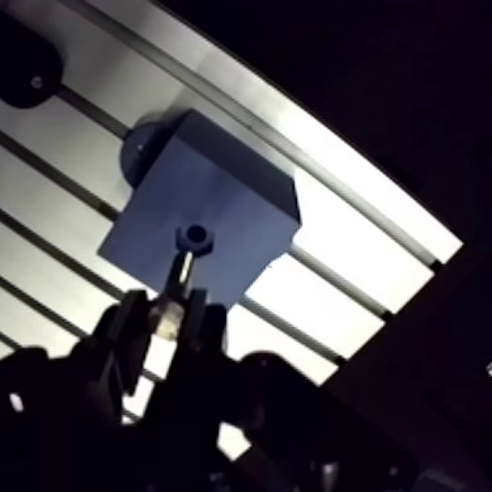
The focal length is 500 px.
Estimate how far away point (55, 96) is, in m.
0.276
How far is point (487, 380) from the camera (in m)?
1.615
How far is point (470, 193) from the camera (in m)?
1.268
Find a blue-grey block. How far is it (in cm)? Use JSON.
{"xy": [212, 186], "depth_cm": 22.9}
